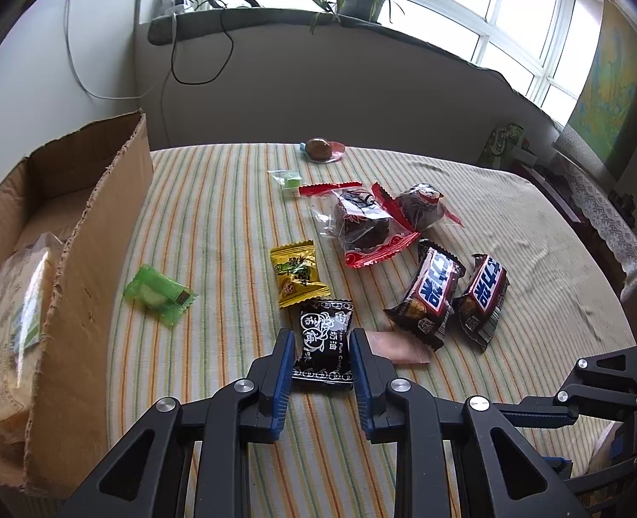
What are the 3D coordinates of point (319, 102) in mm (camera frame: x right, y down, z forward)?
(1, -394, 573)

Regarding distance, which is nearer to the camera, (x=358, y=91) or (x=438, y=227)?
(x=438, y=227)

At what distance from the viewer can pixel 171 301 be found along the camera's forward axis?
0.127m

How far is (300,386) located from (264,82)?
0.630 meters

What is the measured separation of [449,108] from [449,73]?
0.388ft

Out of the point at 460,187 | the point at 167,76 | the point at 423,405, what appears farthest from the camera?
the point at 167,76

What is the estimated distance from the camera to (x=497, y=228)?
238 mm

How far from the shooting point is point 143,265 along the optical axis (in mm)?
139

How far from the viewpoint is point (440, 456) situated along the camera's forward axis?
0.045 metres

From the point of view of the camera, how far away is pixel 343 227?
0.161 metres

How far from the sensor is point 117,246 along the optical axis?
0.404ft

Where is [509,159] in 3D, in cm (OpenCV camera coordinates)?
(67.7, -36.0, 69.9)

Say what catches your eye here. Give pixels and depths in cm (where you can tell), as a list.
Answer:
- open cardboard box [114,206]: 11.4 cm
- striped tablecloth [225,206]: 18.5 cm
- small clear-wrapped green sweet [289,182]

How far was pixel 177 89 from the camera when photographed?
0.454m

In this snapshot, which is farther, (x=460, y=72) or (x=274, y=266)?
(x=460, y=72)

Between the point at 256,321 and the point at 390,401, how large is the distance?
0.268ft

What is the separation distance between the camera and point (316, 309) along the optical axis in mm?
133

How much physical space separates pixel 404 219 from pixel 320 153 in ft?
0.386
